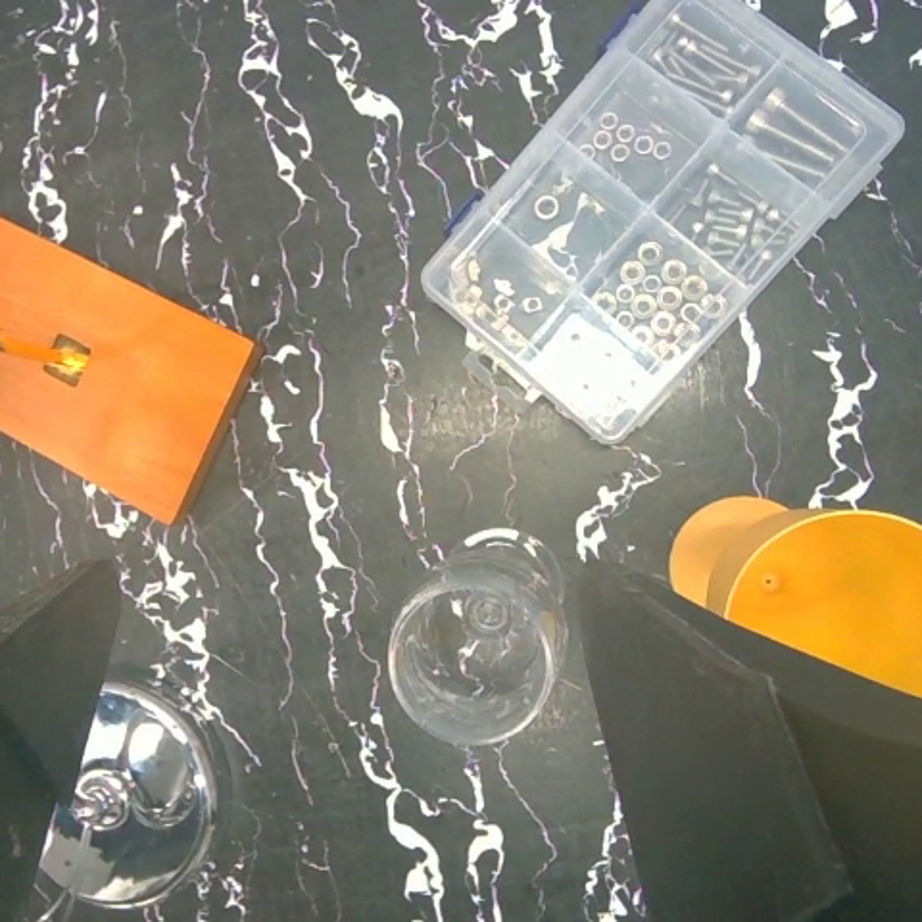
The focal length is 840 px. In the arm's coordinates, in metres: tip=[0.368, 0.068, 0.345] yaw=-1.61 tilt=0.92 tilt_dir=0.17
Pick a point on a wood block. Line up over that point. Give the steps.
Wood block: pixel (125, 427)
Spot straight below the gripper: (501, 513)
Error right in the picture ≈ -0.219 m
Error up in the picture ≈ 0.051 m
Picture right, in the arm's axes = (cos(yaw), sin(yaw)) = (cos(-1.61), sin(-1.61)) = (-0.039, -0.999)
Picture up, in the arm's axes = (-sin(yaw), cos(yaw)) = (0.999, -0.039)
Move = error right · picture right + error up · picture up = -0.219 · (-0.039, -0.999) + 0.051 · (0.999, -0.039) = (0.059, 0.217) m
Target = tip + move = (0.368, 0.068) + (0.059, 0.217) = (0.427, 0.285) m
Distance to move = √(0.059² + 0.217²) = 0.225 m
Already lined up (within 0.02 m)? 0.225 ≥ 0.02, so no
